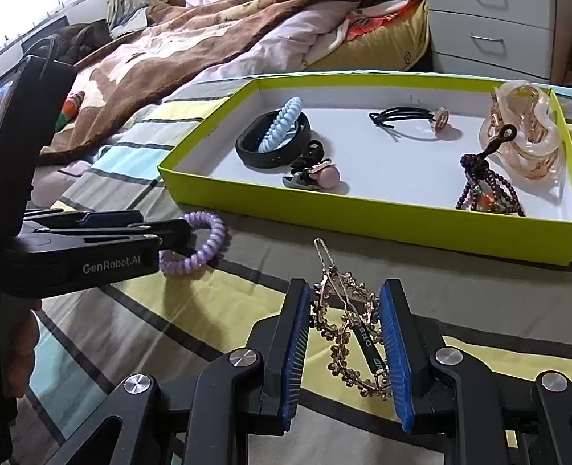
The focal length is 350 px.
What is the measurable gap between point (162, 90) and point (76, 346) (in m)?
0.589

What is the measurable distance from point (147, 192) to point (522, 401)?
30.4 centimetres

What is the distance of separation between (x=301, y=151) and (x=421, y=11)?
3.000ft

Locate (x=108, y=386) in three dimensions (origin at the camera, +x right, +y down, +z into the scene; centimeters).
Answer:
(-10.7, 9.0, 17.4)

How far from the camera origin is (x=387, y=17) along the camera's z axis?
2.748 feet

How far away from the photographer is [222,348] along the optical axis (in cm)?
17.4

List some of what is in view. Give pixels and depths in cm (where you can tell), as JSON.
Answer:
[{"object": "lime-green tray", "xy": [371, 220], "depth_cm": 18.0}, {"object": "gold hair clip", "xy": [346, 320]}, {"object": "beaded bracelet", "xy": [489, 191]}, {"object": "grey nightstand", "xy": [501, 13], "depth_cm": 64.0}, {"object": "rumpled brown blanket", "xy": [208, 48], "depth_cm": 86.6}]

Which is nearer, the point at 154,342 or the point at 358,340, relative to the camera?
the point at 358,340

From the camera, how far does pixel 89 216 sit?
22.6 centimetres

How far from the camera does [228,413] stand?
0.216 ft

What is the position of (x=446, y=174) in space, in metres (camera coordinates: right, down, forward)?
(0.105, -0.038, 0.210)

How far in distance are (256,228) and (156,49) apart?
1166mm

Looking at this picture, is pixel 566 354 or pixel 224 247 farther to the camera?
pixel 224 247

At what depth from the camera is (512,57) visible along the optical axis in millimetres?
702

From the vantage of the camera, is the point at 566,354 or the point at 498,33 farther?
the point at 498,33

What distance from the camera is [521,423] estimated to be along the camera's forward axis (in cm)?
5.8

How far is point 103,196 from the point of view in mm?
320

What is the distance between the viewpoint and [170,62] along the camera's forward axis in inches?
29.85
